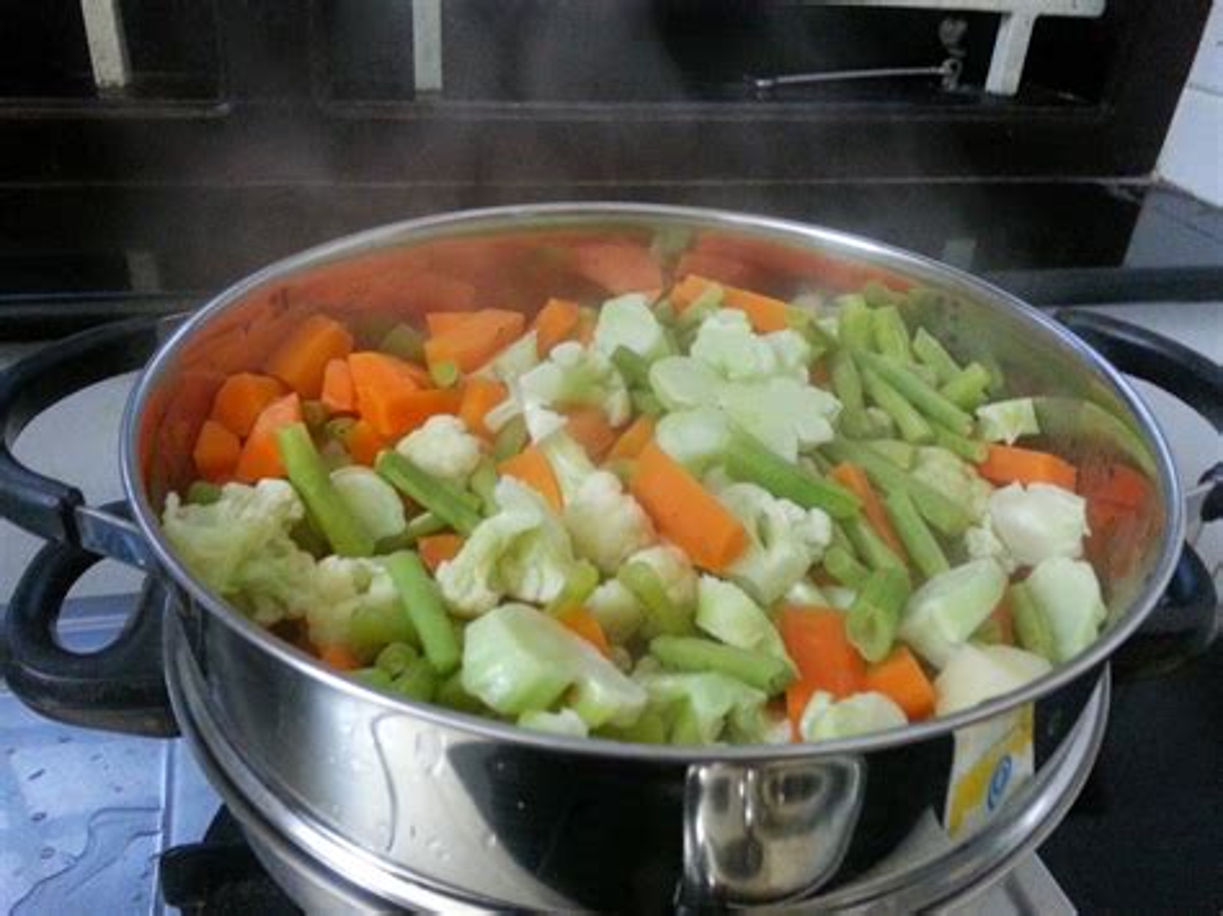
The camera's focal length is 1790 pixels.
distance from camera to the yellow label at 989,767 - 0.401 meters
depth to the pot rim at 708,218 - 0.552 meters
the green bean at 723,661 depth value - 0.432 meters
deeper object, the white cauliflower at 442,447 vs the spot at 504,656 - The white cauliflower at 442,447
